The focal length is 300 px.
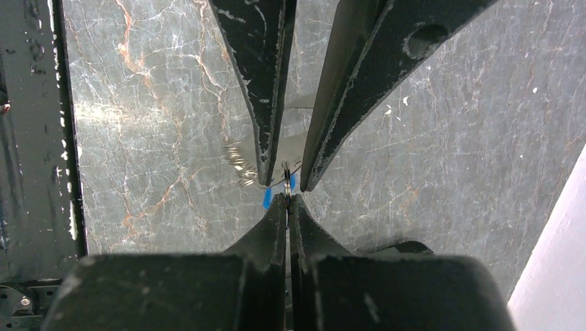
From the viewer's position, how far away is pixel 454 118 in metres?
0.39

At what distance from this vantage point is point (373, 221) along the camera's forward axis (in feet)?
1.36

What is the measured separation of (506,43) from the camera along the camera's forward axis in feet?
1.21

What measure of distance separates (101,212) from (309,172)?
293 millimetres

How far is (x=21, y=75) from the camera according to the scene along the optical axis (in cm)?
25.5

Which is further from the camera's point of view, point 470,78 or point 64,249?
point 470,78

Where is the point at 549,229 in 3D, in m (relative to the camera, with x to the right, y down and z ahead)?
(0.458, 0.113, 0.525)

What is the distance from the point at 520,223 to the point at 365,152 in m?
0.34

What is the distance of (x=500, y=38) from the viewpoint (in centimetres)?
36.4

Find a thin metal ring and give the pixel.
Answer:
(287, 181)

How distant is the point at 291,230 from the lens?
10.0cm

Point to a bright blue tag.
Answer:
[266, 198]

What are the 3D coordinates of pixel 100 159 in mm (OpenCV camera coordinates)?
(-191, -7, 296)

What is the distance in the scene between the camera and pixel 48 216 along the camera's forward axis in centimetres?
30.2

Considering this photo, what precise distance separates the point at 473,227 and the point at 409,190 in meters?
0.16

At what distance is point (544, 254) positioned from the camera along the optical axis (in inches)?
21.18

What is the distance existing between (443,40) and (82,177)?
338mm

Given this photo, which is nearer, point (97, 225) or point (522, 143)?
point (97, 225)

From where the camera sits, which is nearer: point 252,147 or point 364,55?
point 364,55

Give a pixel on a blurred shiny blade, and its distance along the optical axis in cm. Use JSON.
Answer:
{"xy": [238, 162], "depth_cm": 33.4}
